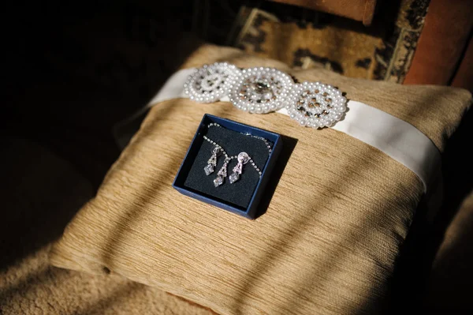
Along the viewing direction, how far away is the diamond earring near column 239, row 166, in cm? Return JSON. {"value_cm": 49.3}
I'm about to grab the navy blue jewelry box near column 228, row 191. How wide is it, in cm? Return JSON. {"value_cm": 9.7}
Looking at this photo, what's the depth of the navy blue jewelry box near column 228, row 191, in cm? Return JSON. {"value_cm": 48.8}
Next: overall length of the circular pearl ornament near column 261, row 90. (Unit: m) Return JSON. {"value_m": 0.062}
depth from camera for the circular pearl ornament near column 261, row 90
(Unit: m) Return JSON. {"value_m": 0.526}
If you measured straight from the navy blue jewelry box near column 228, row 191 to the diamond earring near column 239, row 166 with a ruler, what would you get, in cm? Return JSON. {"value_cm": 2.5}
